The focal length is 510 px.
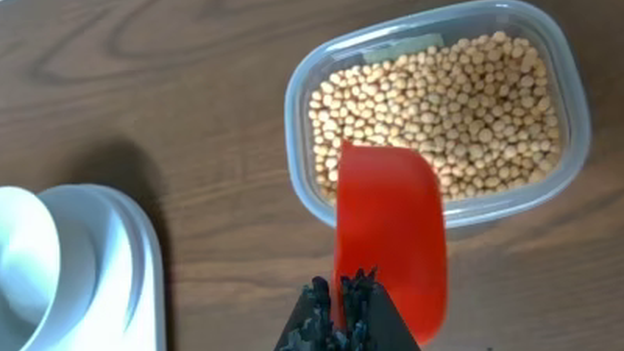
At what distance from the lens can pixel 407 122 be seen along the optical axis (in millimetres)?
292

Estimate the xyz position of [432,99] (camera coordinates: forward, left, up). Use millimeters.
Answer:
(288, -70, 44)

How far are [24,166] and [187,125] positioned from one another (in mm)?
176

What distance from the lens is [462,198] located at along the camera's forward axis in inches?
10.72

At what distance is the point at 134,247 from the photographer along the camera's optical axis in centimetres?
36.6

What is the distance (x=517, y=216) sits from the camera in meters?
0.310

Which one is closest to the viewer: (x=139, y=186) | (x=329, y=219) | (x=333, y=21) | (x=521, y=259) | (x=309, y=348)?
(x=309, y=348)

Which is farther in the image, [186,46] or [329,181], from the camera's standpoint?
[186,46]

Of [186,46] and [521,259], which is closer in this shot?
[521,259]

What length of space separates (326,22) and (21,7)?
34.6cm

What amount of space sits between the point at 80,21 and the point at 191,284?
28.7 cm

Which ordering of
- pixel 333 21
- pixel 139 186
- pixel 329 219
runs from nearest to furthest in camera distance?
pixel 329 219 → pixel 333 21 → pixel 139 186

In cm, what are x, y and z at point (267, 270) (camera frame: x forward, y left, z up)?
(36.1, 3.1, -6.6)

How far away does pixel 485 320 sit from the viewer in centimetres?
30.4

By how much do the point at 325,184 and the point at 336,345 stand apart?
217 mm

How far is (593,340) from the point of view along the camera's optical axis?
0.282 m

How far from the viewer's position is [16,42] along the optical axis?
1.684 feet

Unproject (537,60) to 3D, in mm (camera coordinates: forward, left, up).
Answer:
(276, -127, 65)

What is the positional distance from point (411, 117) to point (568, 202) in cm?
11.0

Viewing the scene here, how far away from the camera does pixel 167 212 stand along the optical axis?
402 millimetres

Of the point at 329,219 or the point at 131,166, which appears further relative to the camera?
the point at 131,166

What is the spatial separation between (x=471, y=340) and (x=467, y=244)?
57 millimetres

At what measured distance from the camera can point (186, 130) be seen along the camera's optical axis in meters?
0.414
